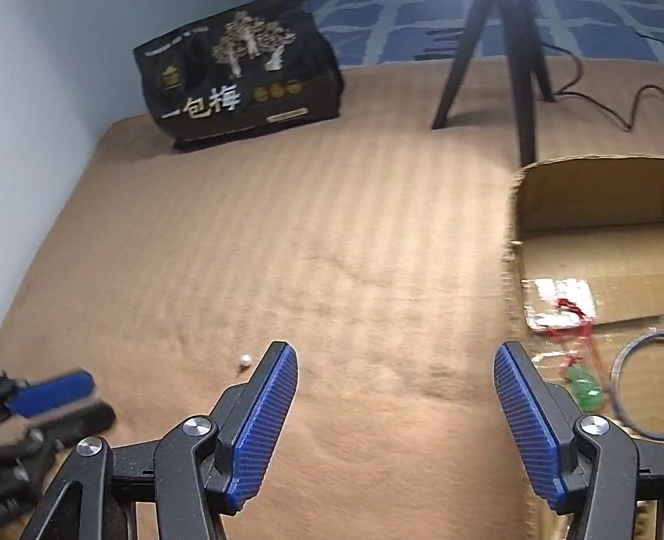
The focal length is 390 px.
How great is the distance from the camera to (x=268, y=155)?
410 millimetres

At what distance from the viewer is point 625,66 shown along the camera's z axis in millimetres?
326

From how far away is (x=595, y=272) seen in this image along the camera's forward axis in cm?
21.4

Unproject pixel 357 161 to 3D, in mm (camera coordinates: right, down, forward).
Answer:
(23, -101, 358)

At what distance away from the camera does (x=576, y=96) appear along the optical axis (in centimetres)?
31.9

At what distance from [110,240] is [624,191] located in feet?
1.681

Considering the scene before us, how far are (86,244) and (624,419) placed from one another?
1.850 ft

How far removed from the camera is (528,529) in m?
0.156

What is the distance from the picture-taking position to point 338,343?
0.260 m

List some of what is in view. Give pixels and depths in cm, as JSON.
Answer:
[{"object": "black tripod", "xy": [519, 50], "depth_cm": 23.0}, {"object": "open brown cardboard box", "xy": [615, 192], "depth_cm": 20.7}, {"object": "black printed bag", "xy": [241, 84], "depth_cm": 39.3}]

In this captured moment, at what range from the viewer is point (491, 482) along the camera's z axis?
0.586 feet

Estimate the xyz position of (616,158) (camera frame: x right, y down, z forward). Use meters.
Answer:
(0.175, -0.068, 0.190)

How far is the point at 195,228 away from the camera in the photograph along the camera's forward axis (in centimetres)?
37.8

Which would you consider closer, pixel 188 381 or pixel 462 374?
pixel 462 374

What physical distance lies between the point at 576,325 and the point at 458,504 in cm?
12.6

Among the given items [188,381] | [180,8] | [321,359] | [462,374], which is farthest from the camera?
[180,8]

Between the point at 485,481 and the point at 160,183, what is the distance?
459 millimetres

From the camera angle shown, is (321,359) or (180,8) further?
(180,8)
